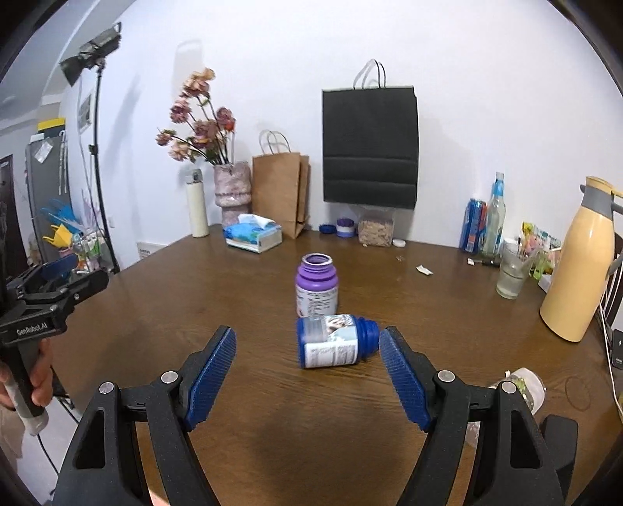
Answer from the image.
- Is it the spot at pixel (244, 75) or the spot at pixel (384, 402) that's closer to the camera?
1. the spot at pixel (244, 75) 2. the spot at pixel (384, 402)
- 2. the spot at pixel (384, 402)
- Depth to the spot at pixel (108, 264), please.
1. 653 mm 2. 986 mm 3. 432 mm 4. 1490 mm
- 4. 1490 mm
- Estimate depth: the spot at pixel (312, 442).
1. 189 mm 2. 90 mm 3. 42 mm
- 1. 189 mm
